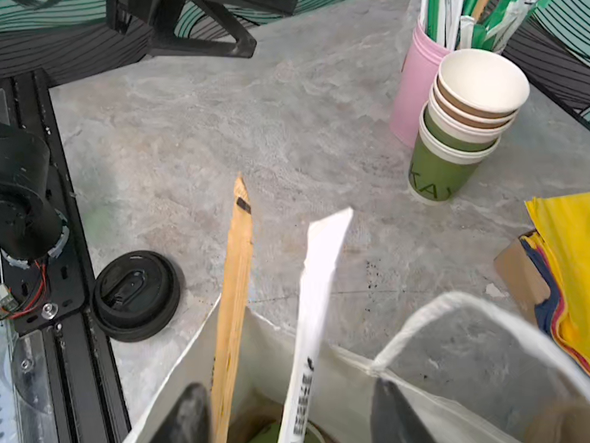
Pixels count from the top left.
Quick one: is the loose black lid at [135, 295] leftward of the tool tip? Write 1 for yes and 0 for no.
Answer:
1
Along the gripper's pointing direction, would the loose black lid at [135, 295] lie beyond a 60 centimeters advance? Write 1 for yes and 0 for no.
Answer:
0
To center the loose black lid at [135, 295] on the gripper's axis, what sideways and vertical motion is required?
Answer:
15.4 centimeters left; 19.9 centimeters down
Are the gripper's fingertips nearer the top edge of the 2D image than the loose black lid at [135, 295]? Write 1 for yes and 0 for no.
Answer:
0
